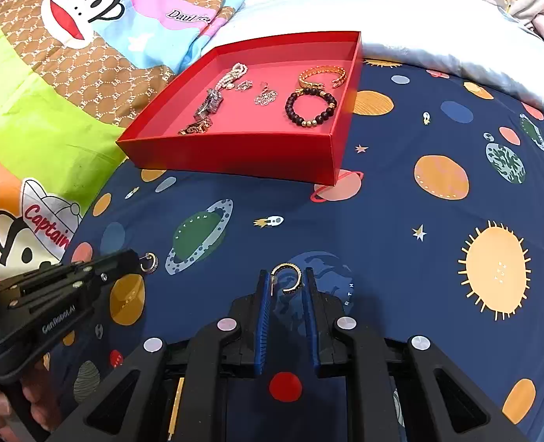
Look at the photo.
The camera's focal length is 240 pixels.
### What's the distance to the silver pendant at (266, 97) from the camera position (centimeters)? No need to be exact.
It's about 27 centimeters away.

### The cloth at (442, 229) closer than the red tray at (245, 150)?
Yes.

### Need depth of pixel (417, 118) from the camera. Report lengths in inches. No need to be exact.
Roughly 8 inches.

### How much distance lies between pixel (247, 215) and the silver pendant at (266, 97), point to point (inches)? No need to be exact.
It comes to 7 inches.

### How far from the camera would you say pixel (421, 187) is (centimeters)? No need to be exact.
I'd say 16 centimeters.

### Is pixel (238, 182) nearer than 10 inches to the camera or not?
Yes.

